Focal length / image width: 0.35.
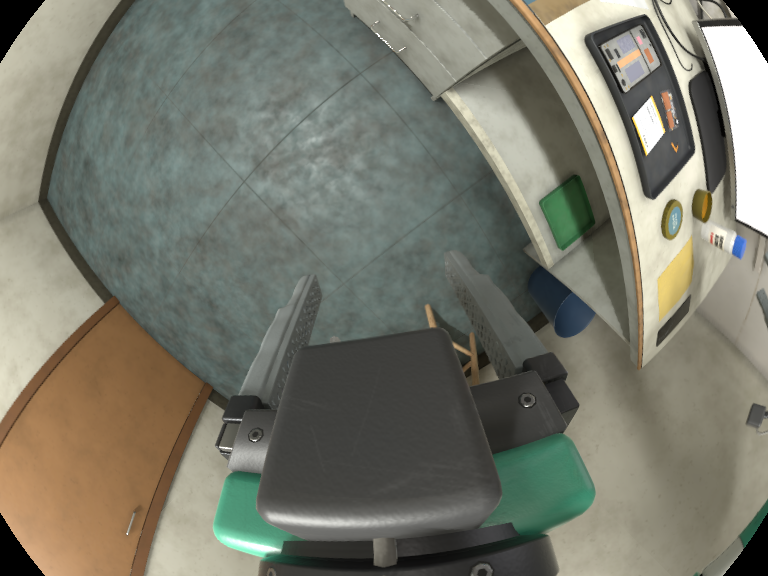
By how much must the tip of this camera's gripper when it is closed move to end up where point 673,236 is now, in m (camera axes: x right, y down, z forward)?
(0.497, -0.080, 0.090)

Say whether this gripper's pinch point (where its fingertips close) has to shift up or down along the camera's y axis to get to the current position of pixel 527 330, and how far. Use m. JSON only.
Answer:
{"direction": "down", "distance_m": 0.024}

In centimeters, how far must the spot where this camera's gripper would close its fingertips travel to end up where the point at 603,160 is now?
33.4

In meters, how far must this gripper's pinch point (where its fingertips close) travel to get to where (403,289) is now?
1.00

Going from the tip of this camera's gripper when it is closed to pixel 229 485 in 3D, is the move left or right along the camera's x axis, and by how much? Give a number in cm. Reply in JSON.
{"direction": "left", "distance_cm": 3.3}

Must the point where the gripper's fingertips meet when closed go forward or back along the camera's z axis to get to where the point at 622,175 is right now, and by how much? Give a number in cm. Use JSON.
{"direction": "forward", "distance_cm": 6.1}

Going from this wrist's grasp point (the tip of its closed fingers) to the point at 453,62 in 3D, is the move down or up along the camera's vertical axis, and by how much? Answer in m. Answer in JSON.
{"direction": "up", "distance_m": 0.497}

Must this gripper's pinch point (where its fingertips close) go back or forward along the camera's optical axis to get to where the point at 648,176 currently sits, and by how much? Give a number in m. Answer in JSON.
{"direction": "forward", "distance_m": 0.055}

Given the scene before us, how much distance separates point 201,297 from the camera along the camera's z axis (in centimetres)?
113.3

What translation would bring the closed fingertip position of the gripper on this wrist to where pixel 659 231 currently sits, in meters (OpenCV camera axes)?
(0.454, -0.084, 0.097)

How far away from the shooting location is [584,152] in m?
0.69

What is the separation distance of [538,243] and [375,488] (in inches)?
39.85

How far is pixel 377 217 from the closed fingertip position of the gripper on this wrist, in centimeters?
88.0

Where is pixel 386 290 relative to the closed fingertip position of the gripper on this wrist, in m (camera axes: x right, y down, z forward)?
(0.012, 0.019, 0.994)

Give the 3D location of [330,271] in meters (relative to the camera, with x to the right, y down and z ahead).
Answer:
(-0.224, -0.069, 1.107)

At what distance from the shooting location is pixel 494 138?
0.68 metres

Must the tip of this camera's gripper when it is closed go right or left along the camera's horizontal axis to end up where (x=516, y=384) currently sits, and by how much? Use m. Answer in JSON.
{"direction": "right", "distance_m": 0.035}

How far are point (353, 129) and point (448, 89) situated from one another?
37.3 centimetres

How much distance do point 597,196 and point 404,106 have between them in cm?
80.9

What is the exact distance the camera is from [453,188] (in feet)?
3.16
